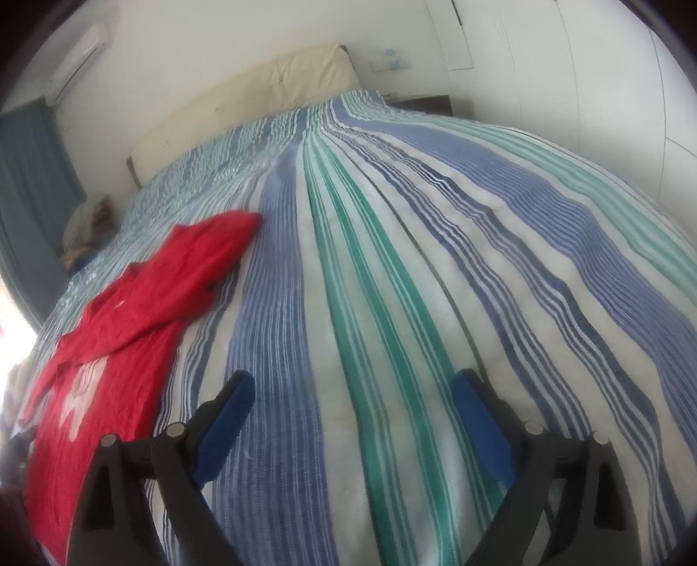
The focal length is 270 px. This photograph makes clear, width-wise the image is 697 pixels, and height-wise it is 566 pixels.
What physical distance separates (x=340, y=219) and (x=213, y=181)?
2.987 feet

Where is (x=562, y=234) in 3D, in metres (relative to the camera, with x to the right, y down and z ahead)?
(0.117, -0.037, 0.110)

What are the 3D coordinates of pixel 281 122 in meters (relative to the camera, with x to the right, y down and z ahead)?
(-0.344, -0.916, 1.117)

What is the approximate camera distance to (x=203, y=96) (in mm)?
1099

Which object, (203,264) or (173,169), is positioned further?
(173,169)

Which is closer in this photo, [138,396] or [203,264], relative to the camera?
[138,396]

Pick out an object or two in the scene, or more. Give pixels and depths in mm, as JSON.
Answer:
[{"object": "red sweater", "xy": [125, 313], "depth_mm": 221}, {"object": "cream headboard", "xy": [261, 92], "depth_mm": 1147}]

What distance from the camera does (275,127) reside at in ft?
3.62

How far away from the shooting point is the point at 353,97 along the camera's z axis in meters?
1.09

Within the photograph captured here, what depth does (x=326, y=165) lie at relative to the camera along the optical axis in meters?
0.32

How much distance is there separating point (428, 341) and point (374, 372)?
2.5 centimetres

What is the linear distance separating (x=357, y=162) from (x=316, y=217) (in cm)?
12.2

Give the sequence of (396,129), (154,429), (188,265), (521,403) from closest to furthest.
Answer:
(521,403)
(154,429)
(188,265)
(396,129)

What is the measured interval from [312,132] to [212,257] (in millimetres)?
746

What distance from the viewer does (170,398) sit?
0.12 meters

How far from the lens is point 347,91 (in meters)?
1.17

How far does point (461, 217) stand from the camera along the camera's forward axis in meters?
0.15

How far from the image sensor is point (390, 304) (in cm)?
12.5
